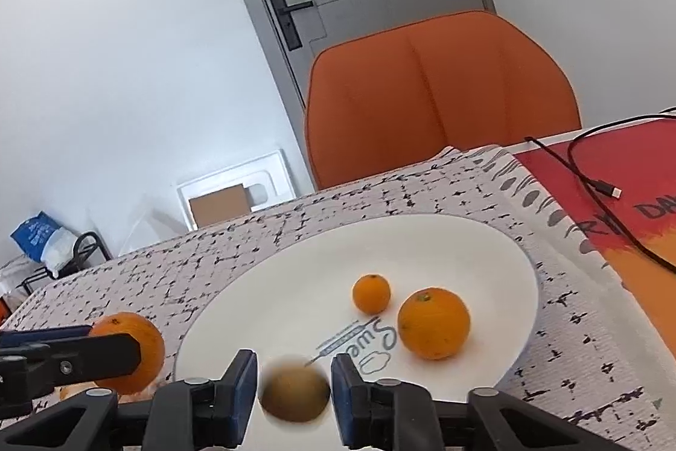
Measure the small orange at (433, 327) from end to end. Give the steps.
True size ≈ 3.7 cm
Edge pixels: (433, 287), (433, 359)
Size in the image = 359 − 287 = 72 px
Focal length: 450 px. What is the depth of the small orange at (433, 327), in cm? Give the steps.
Depth = focal length × true size ÷ size in the image = 450 × 3.7 ÷ 72 = 23.1 cm
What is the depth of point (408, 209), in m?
0.397
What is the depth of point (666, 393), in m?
0.142
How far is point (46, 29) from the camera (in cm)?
153.9
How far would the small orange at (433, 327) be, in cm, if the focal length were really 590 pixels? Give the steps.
Depth = focal length × true size ÷ size in the image = 590 × 3.7 ÷ 72 = 30.3 cm
